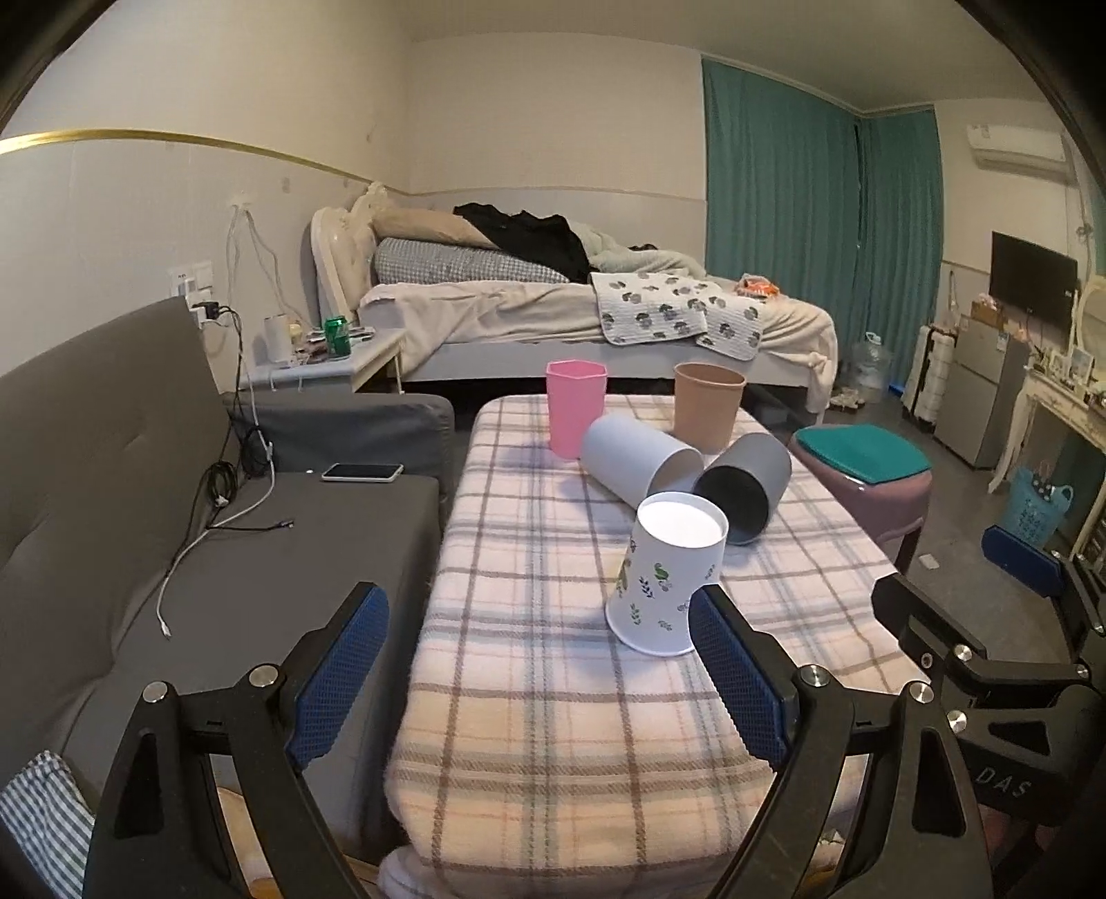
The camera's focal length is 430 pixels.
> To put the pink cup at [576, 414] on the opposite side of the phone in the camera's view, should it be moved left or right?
left
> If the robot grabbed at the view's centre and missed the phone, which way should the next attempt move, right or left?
left
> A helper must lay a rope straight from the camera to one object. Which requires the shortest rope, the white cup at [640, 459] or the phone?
the white cup
